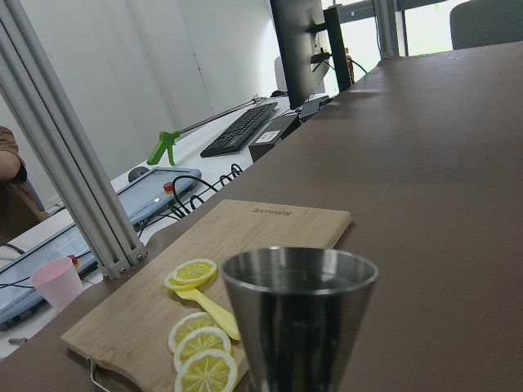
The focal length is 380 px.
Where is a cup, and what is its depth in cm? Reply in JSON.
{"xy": [298, 298], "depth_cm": 9.7}
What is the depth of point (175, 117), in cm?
262.7
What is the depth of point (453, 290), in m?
0.386
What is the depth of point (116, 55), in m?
2.481
